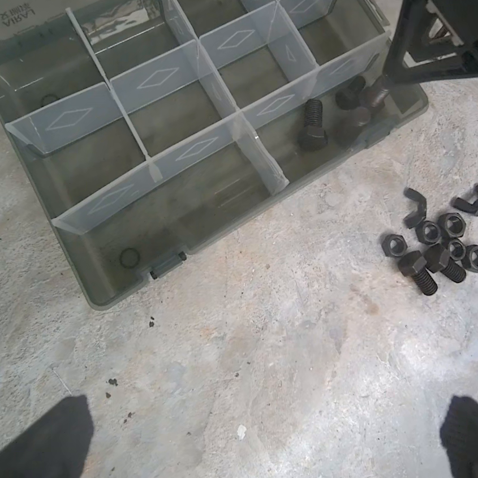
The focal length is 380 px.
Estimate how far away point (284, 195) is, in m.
0.280
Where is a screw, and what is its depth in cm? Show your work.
Pixel: (412, 264)
Edges: (406, 254), (427, 295)
Apparent size = √((427 − 406)² + (295 − 254)²) = 46 px
Real size ≈ 3.9 cm
Distance = focal length × real size ÷ apparent size = 380 × 3.9 ÷ 46 = 32.2 cm
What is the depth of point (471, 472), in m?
0.080
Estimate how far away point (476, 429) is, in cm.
7.9
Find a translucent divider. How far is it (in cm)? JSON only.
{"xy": [306, 4], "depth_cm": 33.4}
